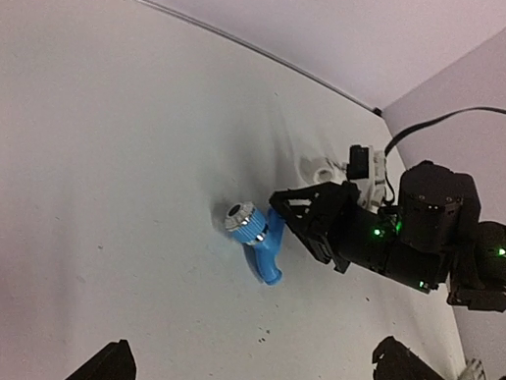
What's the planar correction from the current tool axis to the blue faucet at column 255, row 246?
left 0.4 cm; down 11.6 cm

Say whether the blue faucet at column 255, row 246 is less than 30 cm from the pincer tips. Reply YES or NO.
YES

